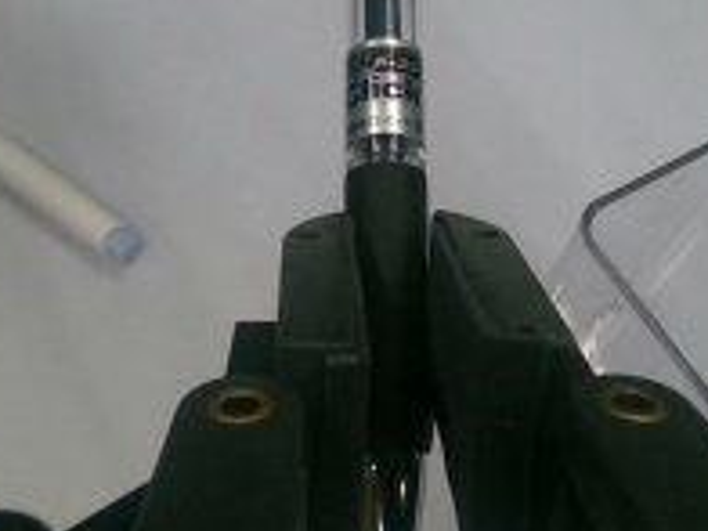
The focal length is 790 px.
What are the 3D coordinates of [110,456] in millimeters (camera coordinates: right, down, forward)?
(-71, 56, 228)

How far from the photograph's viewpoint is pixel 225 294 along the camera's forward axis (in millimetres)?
250

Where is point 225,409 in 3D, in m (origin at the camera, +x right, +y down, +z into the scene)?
(-0.011, 0.012, 0.066)

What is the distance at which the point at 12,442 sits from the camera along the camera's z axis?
22.8cm

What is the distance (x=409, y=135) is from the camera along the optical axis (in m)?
0.091

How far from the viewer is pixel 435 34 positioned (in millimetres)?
298

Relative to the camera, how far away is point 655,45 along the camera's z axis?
29.9 centimetres

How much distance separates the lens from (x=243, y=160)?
0.271 meters

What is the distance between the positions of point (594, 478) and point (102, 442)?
0.192 meters

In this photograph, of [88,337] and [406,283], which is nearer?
[406,283]

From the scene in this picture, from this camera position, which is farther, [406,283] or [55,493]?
[55,493]

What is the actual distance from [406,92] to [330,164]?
0.592 feet

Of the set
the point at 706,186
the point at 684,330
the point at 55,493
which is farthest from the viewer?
the point at 684,330

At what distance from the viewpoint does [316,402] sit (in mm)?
71

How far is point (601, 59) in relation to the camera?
0.970 feet

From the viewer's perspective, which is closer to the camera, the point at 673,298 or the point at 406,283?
the point at 406,283

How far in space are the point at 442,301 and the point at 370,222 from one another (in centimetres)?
1.2

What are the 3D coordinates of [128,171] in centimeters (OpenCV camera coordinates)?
(-7.9, -3.3, 26.8)

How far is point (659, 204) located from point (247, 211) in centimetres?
14.1

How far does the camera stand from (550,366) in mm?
74

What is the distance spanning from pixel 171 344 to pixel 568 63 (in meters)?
0.177

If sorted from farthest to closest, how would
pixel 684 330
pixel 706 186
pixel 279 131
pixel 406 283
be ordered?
pixel 279 131
pixel 684 330
pixel 706 186
pixel 406 283
